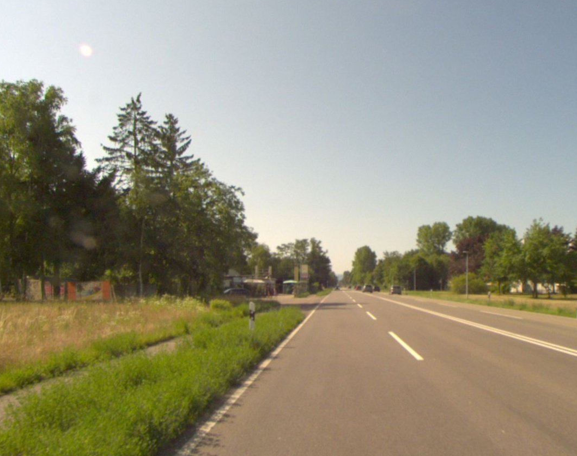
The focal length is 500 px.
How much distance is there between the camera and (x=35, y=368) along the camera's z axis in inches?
401

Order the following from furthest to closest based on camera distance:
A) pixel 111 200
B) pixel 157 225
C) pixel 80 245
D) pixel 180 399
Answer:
pixel 111 200 > pixel 80 245 > pixel 157 225 > pixel 180 399

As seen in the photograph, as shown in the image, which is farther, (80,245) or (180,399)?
(80,245)

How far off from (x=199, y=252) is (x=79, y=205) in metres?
10.6

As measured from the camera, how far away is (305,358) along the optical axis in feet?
35.7

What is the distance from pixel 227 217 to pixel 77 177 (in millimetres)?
12797

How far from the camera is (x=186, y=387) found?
657 cm

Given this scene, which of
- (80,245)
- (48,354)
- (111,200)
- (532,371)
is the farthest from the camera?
(111,200)

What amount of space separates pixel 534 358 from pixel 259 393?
5956 mm

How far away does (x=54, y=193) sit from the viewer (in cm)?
4194

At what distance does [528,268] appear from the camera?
47648 mm

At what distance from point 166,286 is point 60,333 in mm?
25638

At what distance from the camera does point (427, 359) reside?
33.2 ft

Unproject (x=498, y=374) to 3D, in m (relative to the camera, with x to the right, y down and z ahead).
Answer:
(3.74, 2.58, 8.23)

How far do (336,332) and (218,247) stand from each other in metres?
26.0

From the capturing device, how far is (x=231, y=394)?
755 centimetres

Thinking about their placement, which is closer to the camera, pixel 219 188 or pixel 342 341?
pixel 342 341

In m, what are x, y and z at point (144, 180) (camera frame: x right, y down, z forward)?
(-9.57, -3.03, 35.56)

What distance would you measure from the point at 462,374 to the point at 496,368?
85cm

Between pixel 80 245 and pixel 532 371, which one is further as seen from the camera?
pixel 80 245

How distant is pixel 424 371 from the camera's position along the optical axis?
883cm

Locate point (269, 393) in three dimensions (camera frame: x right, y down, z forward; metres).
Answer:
(-0.26, 2.59, 7.55)

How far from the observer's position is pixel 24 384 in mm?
8713
